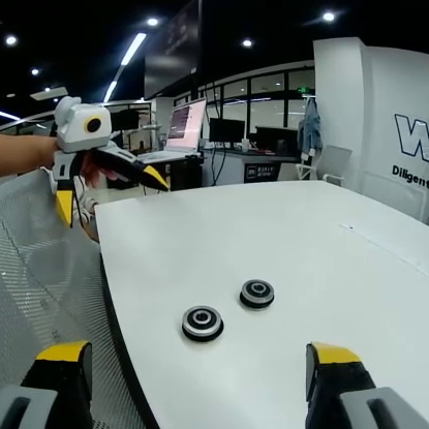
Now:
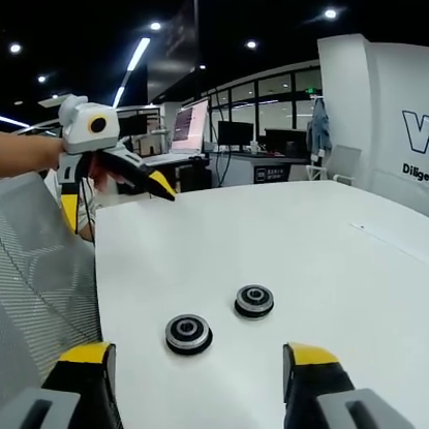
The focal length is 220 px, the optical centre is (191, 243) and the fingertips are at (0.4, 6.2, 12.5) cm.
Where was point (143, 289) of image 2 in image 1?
[153, 283]
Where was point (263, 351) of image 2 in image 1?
[269, 340]
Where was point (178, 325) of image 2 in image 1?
[194, 314]
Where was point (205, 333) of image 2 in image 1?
[217, 322]
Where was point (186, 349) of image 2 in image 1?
[201, 337]
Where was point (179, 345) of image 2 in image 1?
[195, 333]
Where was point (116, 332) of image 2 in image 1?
[133, 321]
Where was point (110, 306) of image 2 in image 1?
[123, 298]
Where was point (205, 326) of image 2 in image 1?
[217, 316]
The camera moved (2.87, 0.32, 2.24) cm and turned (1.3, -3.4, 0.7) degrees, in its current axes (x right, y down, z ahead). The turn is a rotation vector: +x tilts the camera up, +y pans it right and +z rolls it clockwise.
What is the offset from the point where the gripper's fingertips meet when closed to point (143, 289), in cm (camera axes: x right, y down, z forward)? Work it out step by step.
Same point in image 1: (153, 283)
Lens distortion: small
With the camera's turn undone = (153, 283) rotated by (-1.3, 3.4, -0.7) degrees = (167, 288)
Parallax in x = 167 − 143 = 24 px
Pixels from centre = 167 − 191 = -24 px
Depth = (focal length × move right − pixels from centre × move ahead) ÷ parallax = (220 × 2.87 − (-24) × 2.24) ÷ 24 = (631.4 − (-53.76)) ÷ 24 = 685.16 ÷ 24 = 28.5 cm
Right of the camera ≈ -6.5 cm
Down from the camera ≈ 6.2 cm
Offset = (right, down, depth) − fingertips = (-6.5, 6.2, 28.5) − (0.4, 6.2, 12.5) = (-6.9, 0.0, 16.0) cm
Between the fingers? no
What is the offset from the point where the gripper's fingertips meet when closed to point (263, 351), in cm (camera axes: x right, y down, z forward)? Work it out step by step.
Same point in image 1: (269, 340)
Lens distortion: large, but it mostly cancels out here
With the camera's turn undone = (269, 340) rotated by (-1.3, 3.4, -0.7) degrees = (286, 347)
Parallax in x = 286 − 263 = 23 px
Pixels from centre = 286 − 191 = 95 px
Depth = (focal length × move right − pixels from centre × move ahead) ÷ parallax = (220 × 2.87 − 95 × 2.24) ÷ 23 = (631.4 − 212.8) ÷ 23 = 418.6 ÷ 23 = 18.2 cm
Right of the camera ≈ 6.7 cm
Down from the camera ≈ 10.2 cm
Offset = (right, down, depth) − fingertips = (6.7, 10.2, 18.2) − (0.4, 6.2, 12.5) = (6.3, 4.0, 5.7) cm
Between the fingers? no
